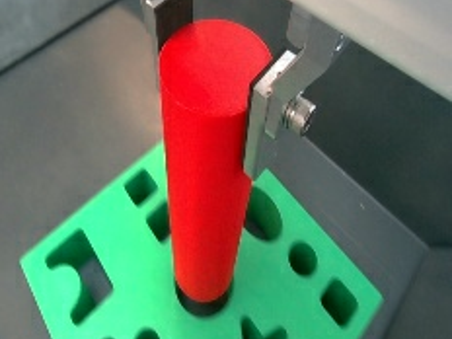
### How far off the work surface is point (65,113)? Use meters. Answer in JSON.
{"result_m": 0.000}

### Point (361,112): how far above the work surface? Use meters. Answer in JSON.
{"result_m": 0.062}

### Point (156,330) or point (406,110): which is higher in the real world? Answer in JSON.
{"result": "point (406,110)"}

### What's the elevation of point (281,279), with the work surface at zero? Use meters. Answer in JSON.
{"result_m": 0.050}

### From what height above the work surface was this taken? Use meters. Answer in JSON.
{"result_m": 0.307}

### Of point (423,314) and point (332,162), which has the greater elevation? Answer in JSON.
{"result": "point (423,314)"}

